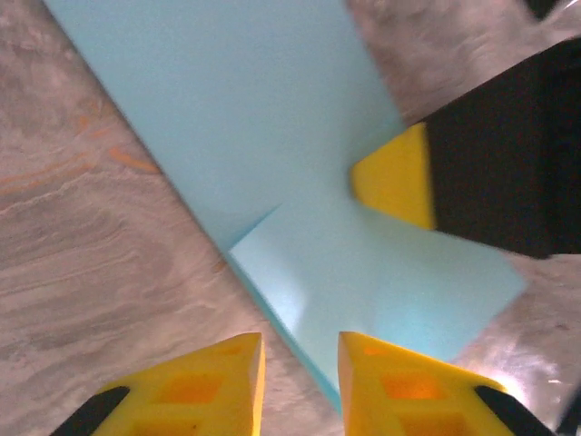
checking depth order, the spot at (376, 33) or the spot at (105, 326) nearer the camera? -> spot at (105, 326)
What's the z-distance of the spot at (397, 168) from the camera (meters)? Digits only. -> 0.121
For the spot at (566, 293) and the spot at (18, 37), whose distance to the camera is larger? -> spot at (566, 293)
I want to know how far the spot at (155, 14) is from the camera. Use meters. Digits only. -> 0.113
From where this photo was taken, how far away is the spot at (463, 232) (meters)? Digits only. -> 0.110
